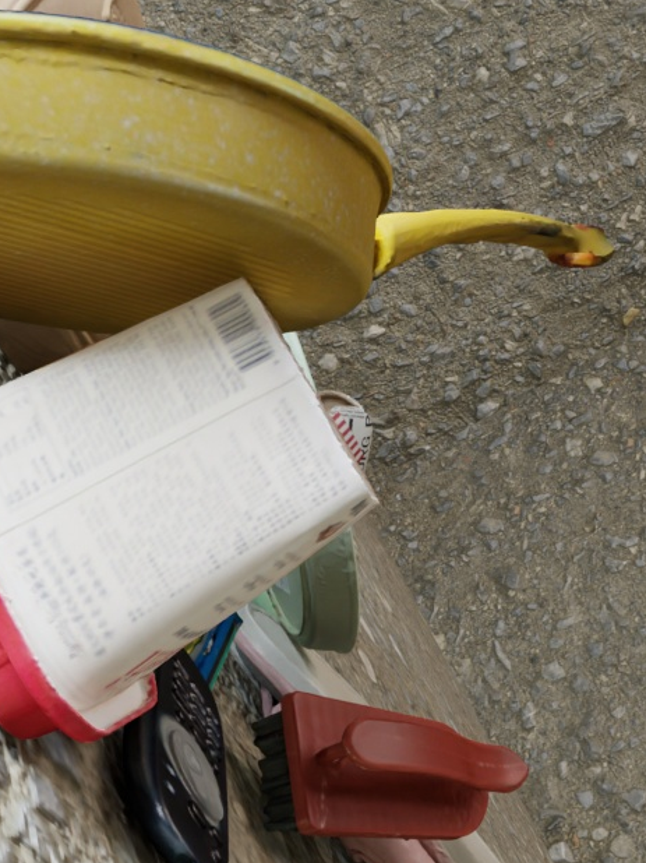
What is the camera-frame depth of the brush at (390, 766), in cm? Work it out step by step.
Edge pixels: (252, 730), (528, 773)
Real span across the line of sight ≈ 13.3 cm
Span in the image = √((528 − 252)² + (773 − 730)²) = 279 px
Focal length ≈ 1280 px
Distance = focal length × real span ÷ span in the image = 1280 × 13.3 ÷ 279 = 61.0 cm
